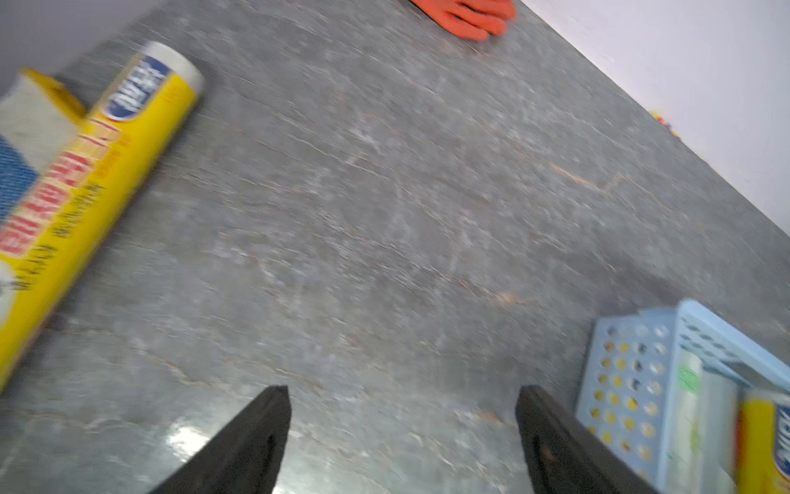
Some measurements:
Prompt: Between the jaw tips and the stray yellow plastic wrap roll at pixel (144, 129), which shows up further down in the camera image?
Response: the jaw tips

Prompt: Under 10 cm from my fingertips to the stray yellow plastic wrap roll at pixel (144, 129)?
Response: no

